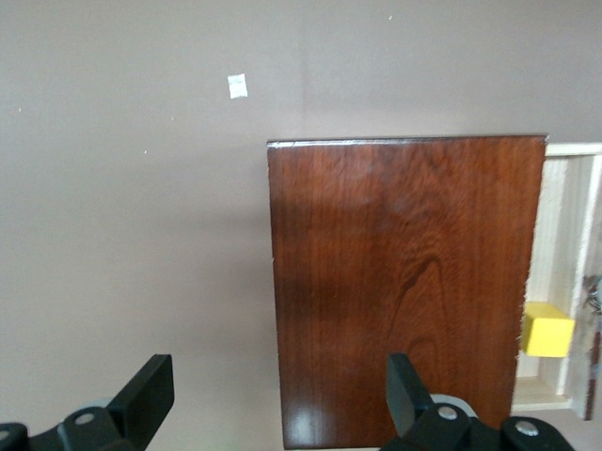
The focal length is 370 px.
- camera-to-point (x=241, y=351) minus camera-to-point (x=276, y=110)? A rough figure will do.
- 9 cm.
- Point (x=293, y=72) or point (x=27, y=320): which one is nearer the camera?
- Point (x=293, y=72).
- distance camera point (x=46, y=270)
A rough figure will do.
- 58 cm.
